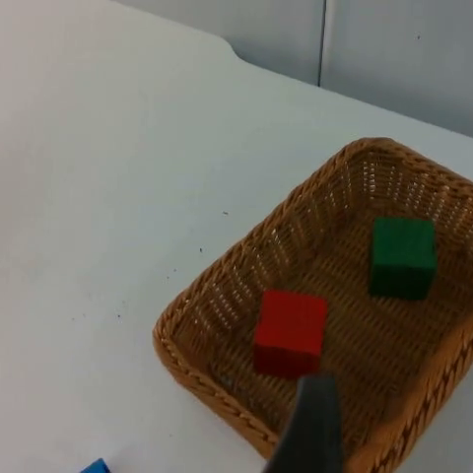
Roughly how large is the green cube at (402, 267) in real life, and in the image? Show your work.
Actual span ≈ 6.7 cm
Opposite edges: (401, 298), (406, 219)
Apparent span = √((406 − 401)² + (298 − 219)²) = 79 px
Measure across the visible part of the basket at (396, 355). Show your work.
Actual span ≈ 19.6 cm
Opposite edges: (251, 232), (459, 380)
Apparent span = √((459 − 251)² + (380 − 232)²) = 255 px
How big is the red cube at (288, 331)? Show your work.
Actual span ≈ 6.6 cm
Opposite edges: (283, 376), (294, 292)
Apparent span = √((294 − 283)² + (376 − 292)²) = 85 px
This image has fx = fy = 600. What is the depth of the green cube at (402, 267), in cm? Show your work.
Distance = focal length × actual span ÷ apparent span = 600 × 6.7 ÷ 79 = 50.9 cm
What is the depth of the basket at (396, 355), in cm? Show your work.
Distance = focal length × actual span ÷ apparent span = 600 × 19.6 ÷ 255 = 46.1 cm
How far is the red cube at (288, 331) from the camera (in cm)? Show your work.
Distance = focal length × actual span ÷ apparent span = 600 × 6.6 ÷ 85 = 46.6 cm
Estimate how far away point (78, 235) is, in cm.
57.3
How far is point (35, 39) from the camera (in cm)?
75.9
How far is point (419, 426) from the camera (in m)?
0.399
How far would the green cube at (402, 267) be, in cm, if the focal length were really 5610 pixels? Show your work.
Distance = focal length × actual span ÷ apparent span = 5610 × 6.7 ÷ 79 = 475.8 cm
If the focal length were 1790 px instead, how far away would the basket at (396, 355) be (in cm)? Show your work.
Distance = focal length × actual span ÷ apparent span = 1790 × 19.6 ÷ 255 = 137.6 cm
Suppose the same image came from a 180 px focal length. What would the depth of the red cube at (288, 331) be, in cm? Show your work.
Distance = focal length × actual span ÷ apparent span = 180 × 6.6 ÷ 85 = 14.0 cm
